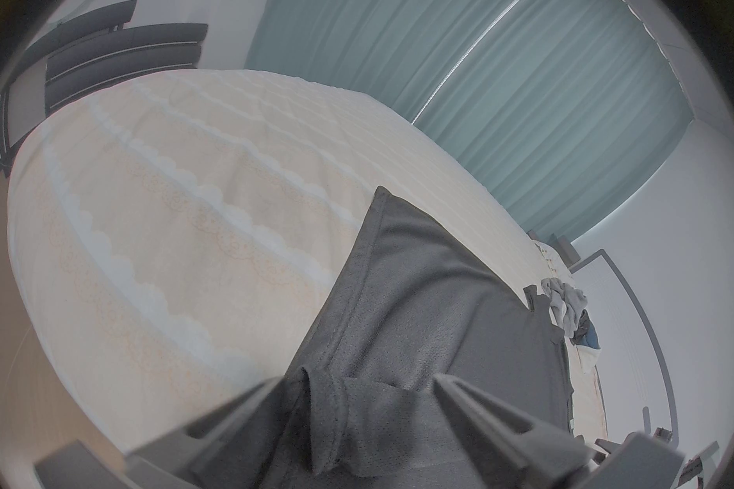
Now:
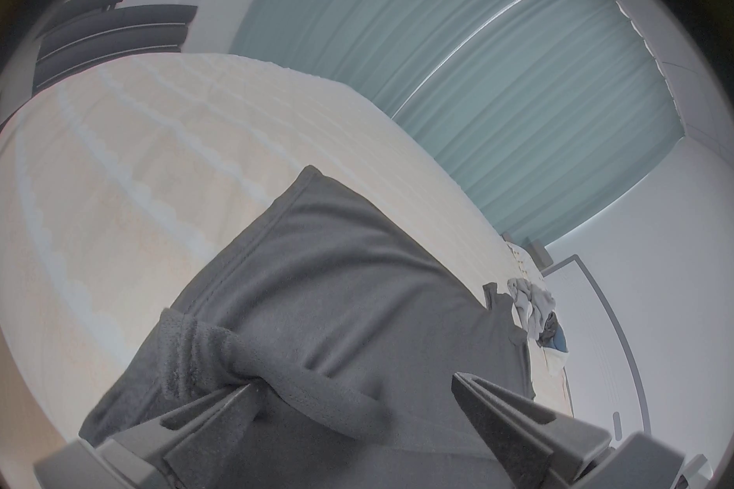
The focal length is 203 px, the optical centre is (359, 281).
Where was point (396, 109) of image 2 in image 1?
[415, 114]
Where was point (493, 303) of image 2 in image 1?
[535, 305]
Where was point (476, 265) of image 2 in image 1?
[515, 269]
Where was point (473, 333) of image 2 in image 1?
[523, 334]
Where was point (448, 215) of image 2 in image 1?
[485, 221]
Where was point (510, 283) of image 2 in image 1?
[543, 283]
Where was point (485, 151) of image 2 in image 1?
[507, 150]
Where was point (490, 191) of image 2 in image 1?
[514, 190]
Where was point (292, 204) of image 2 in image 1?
[379, 226]
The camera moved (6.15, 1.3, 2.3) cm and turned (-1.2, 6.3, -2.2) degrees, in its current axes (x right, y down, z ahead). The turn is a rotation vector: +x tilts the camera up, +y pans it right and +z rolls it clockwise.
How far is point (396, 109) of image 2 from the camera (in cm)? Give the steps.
Match in image 1: (415, 114)
Lens distortion: too large to triangulate
Depth ≈ 114.2 cm
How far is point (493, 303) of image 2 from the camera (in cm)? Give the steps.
Match in image 1: (535, 305)
Lens distortion: too large to triangulate
Depth ≈ 38.2 cm
